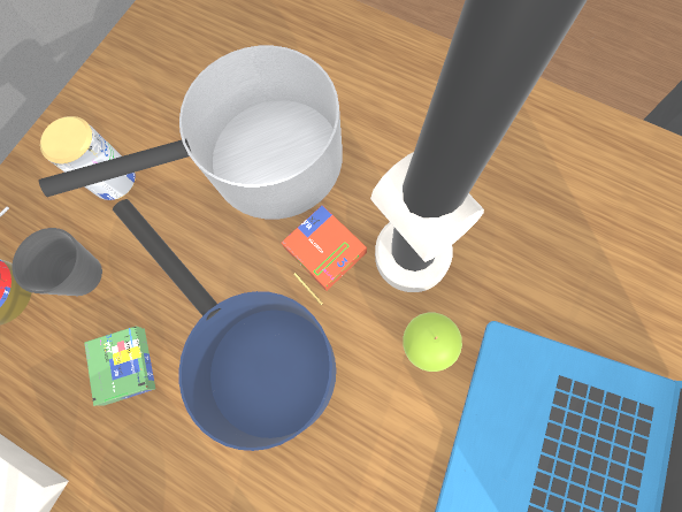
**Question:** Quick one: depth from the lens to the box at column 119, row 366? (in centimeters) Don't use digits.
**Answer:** Sixty centimetres.

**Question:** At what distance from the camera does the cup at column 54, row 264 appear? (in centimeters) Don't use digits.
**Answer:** Sixty-six centimetres.

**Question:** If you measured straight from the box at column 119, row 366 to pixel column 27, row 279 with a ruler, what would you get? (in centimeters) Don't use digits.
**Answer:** Sixteen centimetres.

